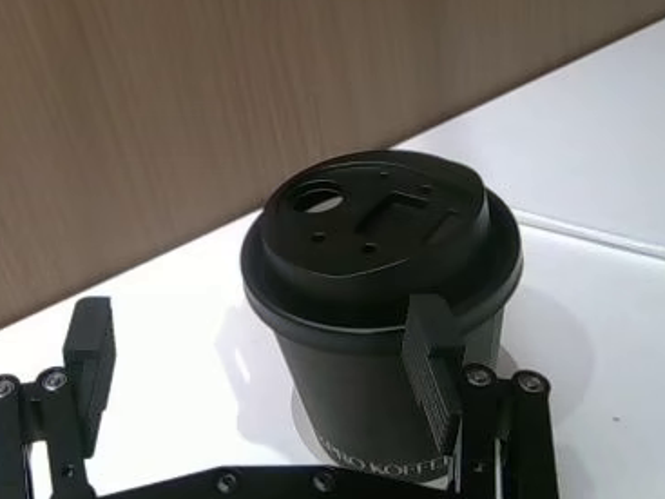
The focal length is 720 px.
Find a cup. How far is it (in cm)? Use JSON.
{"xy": [366, 360], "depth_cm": 19.5}
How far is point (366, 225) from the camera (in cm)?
21.1
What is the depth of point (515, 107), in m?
0.472
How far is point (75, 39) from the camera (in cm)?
34.0
